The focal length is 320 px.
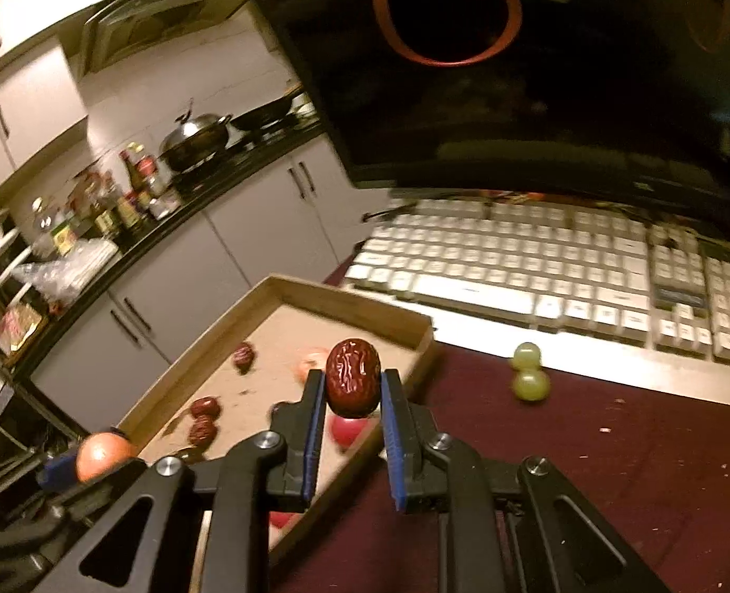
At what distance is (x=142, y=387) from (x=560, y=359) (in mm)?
1055

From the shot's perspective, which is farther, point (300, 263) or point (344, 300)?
point (300, 263)

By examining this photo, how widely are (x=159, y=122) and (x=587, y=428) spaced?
1626mm

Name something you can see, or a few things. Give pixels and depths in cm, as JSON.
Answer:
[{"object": "dark monitor", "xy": [538, 84], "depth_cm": 20.2}, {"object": "wrinkled red date", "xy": [353, 381], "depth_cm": 11.1}, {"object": "counter", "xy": [155, 226], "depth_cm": 78.6}, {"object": "white keyboard", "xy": [538, 273], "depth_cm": 23.6}, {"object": "mandarin", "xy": [101, 454], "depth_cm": 9.5}]

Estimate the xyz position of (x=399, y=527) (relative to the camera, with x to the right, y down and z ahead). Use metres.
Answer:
(0.022, 0.137, 0.155)

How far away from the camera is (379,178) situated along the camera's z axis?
390 millimetres

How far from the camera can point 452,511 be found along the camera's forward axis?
54 millimetres

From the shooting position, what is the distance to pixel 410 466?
7.0 centimetres

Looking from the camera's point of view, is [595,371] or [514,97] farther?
[514,97]

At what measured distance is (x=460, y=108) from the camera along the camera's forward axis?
10.37 inches

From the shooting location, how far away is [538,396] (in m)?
0.18

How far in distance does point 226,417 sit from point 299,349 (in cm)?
9.4

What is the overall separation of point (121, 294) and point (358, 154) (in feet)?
2.56

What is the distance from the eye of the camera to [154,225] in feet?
2.65

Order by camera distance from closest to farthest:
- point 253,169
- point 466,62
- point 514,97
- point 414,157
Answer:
point 466,62
point 514,97
point 414,157
point 253,169

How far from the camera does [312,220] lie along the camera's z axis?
1.21 meters

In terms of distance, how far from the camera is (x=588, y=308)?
0.20 m

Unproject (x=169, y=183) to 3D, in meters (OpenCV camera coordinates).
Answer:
(-0.786, -0.464, 1.078)
